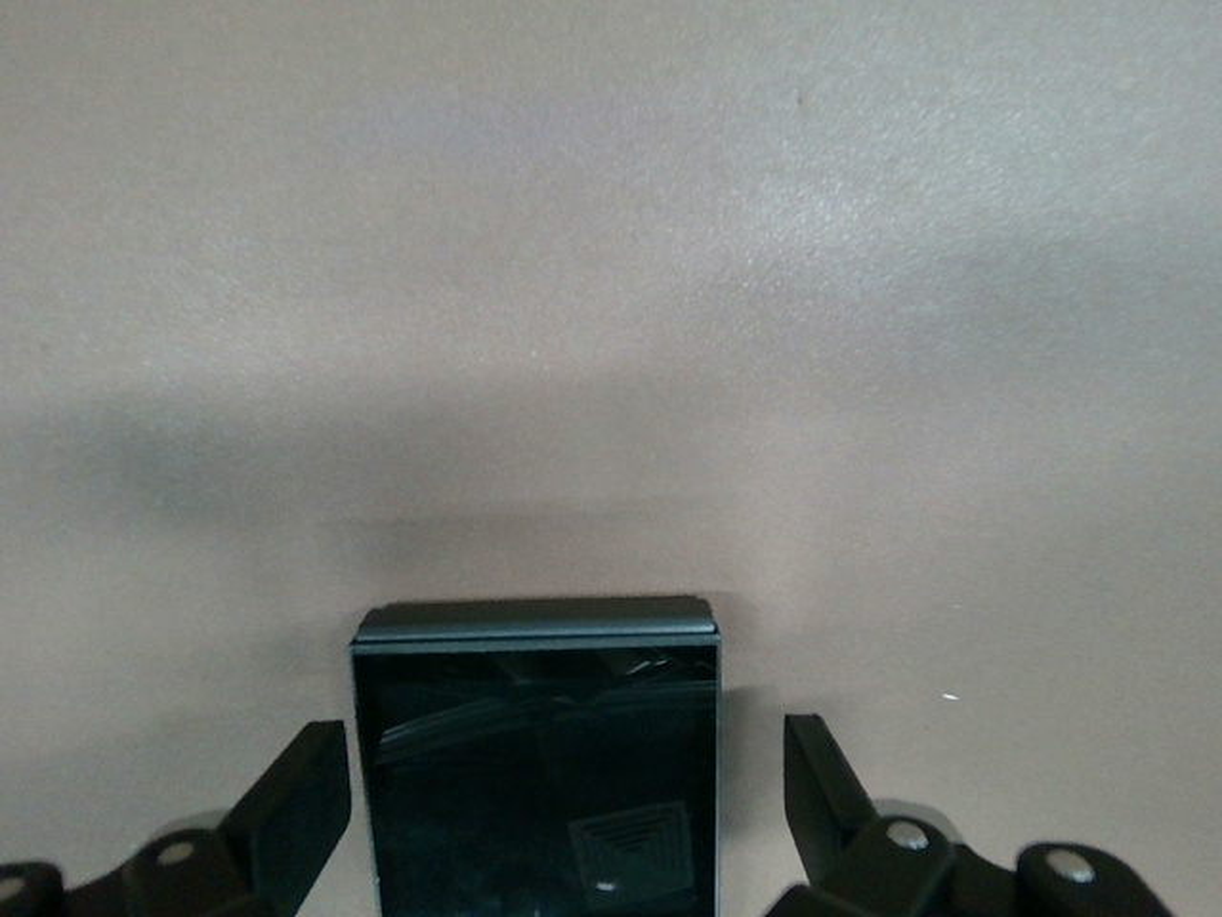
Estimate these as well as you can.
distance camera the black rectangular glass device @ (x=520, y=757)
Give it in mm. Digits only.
150
